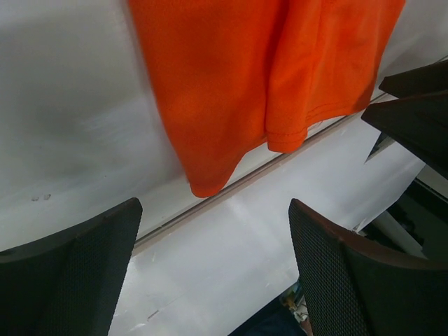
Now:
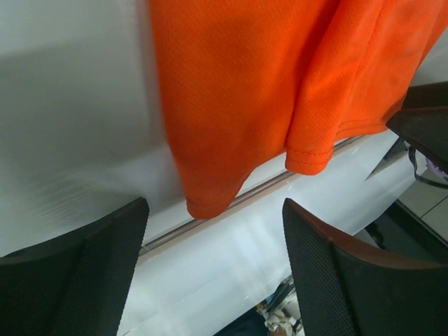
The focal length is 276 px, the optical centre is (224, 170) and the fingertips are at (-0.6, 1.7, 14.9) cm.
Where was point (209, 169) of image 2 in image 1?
[203, 153]
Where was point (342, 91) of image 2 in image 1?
[303, 81]
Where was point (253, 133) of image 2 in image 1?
[235, 123]
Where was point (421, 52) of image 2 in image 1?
[375, 40]
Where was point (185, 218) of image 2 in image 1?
[193, 199]
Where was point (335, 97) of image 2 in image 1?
[297, 87]
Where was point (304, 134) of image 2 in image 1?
[277, 119]
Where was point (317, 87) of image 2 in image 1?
[281, 80]
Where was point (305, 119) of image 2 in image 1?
[275, 107]
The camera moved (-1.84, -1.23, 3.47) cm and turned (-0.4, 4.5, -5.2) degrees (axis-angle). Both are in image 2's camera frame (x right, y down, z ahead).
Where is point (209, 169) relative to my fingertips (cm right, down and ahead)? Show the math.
Same point in image 1: (203, 153)
Lens distortion: small
Corrected for the turn = (203, 153) rotated by (0.4, -4.5, 5.2) degrees = (183, 148)
Parallax in x = 183 - 209 = -26 px
Pixels from centre = 183 - 224 = -41 px
Depth = (focal length × move right - pixels from centre × move ahead) / parallax = (276 × (-1.84) - (-41) × 3.47) / (-26) = (-507.84 - (-142.27)) / (-26) = -365.57 / (-26) = 14.1 cm
Right of the camera = (x - centre x) × depth / focal length = (209 - 224) × 14.1 / 276 = -0.8 cm
Down from the camera = (y - centre y) × depth / focal length = (169 - 170) × 14.1 / 276 = -0.1 cm
Offset = (right, down, depth) - fingertips = (-0.8, -0.1, 14.1) - (-0.6, 1.7, 14.9) = (-0.2, -1.8, -0.8) cm
Between the fingers? maybe
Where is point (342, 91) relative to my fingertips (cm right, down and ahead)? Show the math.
Same point in image 1: (303, 81)
Lens distortion: small
Corrected for the turn = (303, 81) rotated by (0.4, -4.5, 5.2) degrees = (288, 87)
Parallax in x = 288 - 342 = -54 px
Pixels from centre = 288 - 224 = 64 px
Depth = (focal length × move right - pixels from centre × move ahead) / parallax = (276 × (-1.84) - 64 × 3.47) / (-54) = (-507.84 - 222.08) / (-54) = -729.92 / (-54) = 13.5 cm
Right of the camera = (x - centre x) × depth / focal length = (342 - 224) × 13.5 / 276 = 5.8 cm
Down from the camera = (y - centre y) × depth / focal length = (91 - 170) × 13.5 / 276 = -3.9 cm
Offset = (right, down, depth) - fingertips = (5.8, -3.9, 13.5) - (-0.6, 1.7, 14.9) = (6.4, -5.6, -1.4) cm
Between the fingers? no
